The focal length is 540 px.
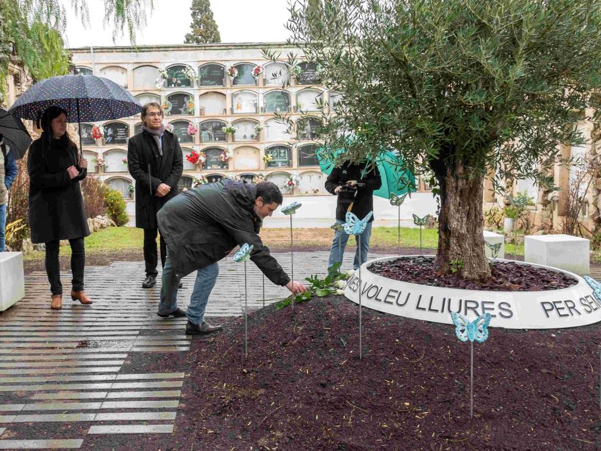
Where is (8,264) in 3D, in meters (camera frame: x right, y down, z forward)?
(-2.46, 0.33, 4.57)

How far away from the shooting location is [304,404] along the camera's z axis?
2479mm

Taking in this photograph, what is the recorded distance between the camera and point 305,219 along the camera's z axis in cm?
1527

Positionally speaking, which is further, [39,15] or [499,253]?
[499,253]

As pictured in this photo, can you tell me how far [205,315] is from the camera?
4.40 m

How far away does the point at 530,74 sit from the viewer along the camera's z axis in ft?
9.27

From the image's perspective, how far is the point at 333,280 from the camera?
12.5 ft

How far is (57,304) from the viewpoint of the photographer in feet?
15.1

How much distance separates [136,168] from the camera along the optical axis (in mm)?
4990

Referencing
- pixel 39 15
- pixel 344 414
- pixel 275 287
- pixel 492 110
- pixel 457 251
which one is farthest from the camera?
pixel 275 287

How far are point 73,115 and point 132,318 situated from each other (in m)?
2.24

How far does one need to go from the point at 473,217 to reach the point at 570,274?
0.80 meters

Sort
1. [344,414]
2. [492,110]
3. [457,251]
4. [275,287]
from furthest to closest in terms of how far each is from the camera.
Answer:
[275,287] > [457,251] > [492,110] > [344,414]

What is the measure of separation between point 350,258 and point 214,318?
11.4 ft

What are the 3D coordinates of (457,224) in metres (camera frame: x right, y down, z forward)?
(0.99, -0.01, 3.37)

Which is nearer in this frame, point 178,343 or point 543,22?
point 543,22

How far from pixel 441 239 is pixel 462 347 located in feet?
3.30

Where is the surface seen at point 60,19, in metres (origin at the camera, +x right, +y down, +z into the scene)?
(-1.97, -1.69, 4.45)

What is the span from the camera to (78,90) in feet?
14.7

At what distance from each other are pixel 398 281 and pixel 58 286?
3.00 m

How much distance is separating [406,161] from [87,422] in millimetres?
2104

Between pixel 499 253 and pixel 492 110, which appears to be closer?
pixel 492 110

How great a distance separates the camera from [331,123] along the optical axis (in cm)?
312
